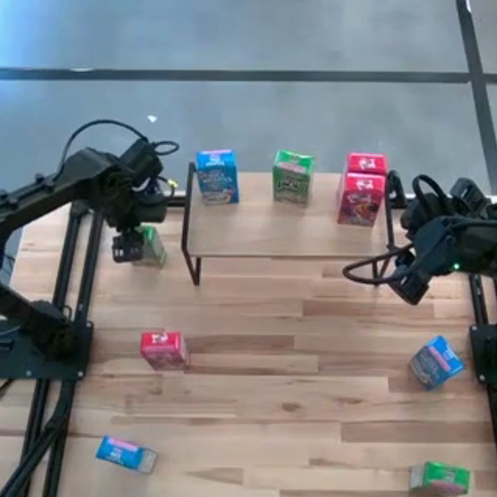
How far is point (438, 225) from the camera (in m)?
0.543
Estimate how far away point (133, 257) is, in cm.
93.9
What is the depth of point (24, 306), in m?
0.829
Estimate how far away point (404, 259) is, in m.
0.676
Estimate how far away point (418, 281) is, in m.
0.654
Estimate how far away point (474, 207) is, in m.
0.668
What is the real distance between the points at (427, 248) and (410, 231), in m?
0.062
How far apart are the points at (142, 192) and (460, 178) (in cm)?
57.4
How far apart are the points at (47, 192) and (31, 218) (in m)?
0.045
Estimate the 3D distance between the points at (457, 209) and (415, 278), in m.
0.116
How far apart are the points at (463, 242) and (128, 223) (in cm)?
64.3
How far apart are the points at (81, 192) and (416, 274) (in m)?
0.524
